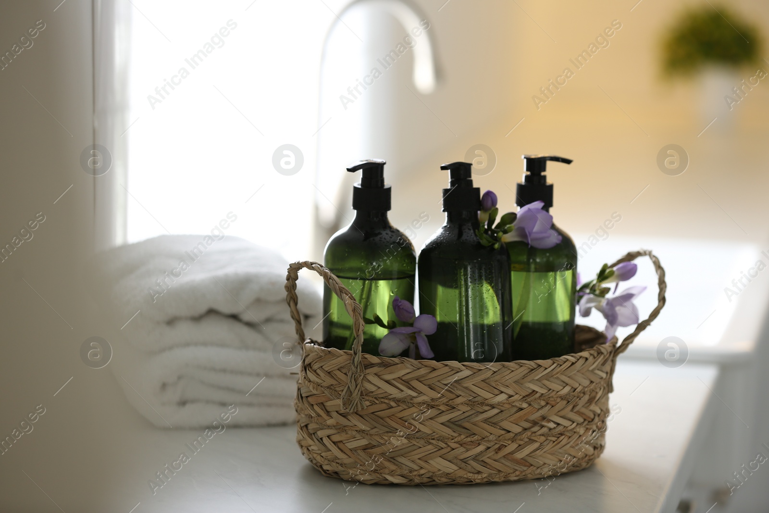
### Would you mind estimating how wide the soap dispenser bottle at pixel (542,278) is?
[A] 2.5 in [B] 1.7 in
[A]

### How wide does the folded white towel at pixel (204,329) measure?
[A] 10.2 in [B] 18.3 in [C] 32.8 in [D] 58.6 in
[A]

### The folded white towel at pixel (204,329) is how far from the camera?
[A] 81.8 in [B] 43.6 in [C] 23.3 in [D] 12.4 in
[B]

